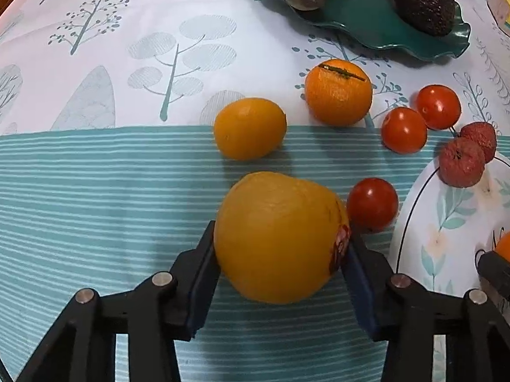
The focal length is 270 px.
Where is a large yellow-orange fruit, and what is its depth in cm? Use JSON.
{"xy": [282, 231], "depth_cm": 8.5}
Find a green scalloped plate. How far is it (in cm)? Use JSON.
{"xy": [358, 8], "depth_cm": 21.2}
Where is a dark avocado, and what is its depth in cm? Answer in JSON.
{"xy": [425, 2], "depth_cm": 18.3}
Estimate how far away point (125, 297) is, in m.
0.071
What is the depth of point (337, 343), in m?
0.110
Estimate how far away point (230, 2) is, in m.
0.203
